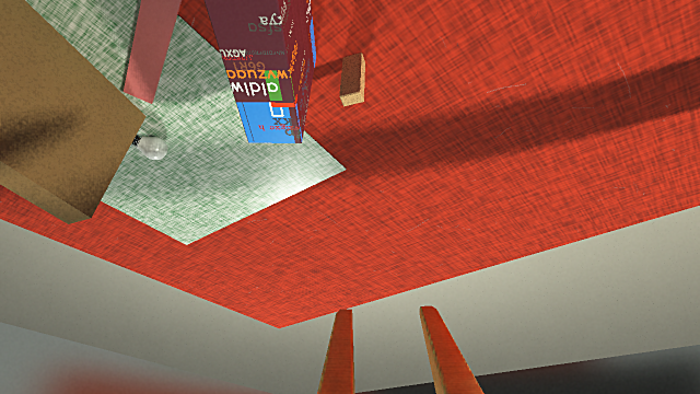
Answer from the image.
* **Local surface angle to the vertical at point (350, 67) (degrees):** 0°
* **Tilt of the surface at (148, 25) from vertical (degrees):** 90°
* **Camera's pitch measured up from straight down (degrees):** 52°
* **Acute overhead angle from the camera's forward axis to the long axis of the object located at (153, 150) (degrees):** 57°
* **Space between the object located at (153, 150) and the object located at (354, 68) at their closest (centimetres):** 21 cm
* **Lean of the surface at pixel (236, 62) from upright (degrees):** 90°
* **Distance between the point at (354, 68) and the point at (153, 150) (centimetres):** 23 cm
